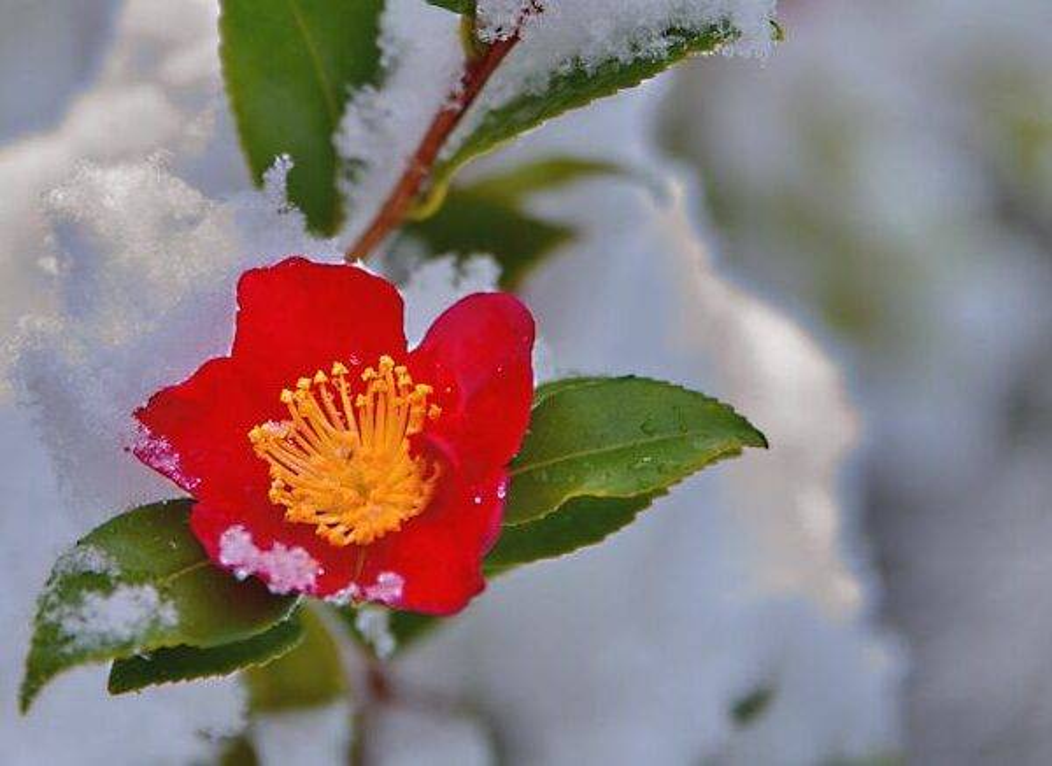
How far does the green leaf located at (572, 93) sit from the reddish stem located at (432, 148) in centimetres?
Approx. 3 cm
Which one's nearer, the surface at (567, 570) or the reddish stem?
The reddish stem
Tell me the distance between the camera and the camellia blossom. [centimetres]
Approx. 34 cm
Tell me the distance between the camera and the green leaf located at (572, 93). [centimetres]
Approx. 34 cm
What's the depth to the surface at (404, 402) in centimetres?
Approx. 34 cm
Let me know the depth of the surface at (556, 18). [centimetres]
Approx. 34 cm
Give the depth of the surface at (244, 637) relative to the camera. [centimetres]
Approx. 32 cm
